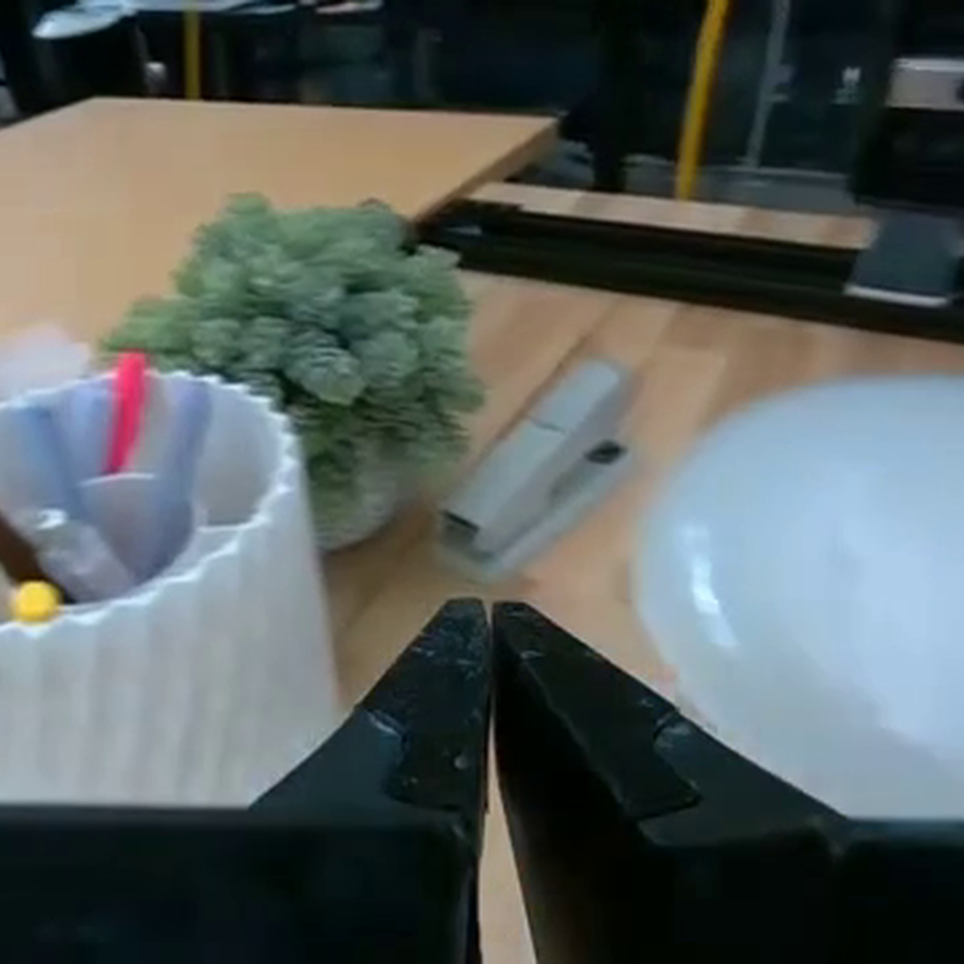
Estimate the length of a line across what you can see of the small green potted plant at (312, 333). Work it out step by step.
Actual size: about 13.3 cm
Edges: (200, 230), (453, 462)
Size in the image = sqrt((453 - 200)^2 + (462 - 230)^2) = 343 px
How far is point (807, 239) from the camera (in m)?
0.586
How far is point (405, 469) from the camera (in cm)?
34.6
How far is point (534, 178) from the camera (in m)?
0.889
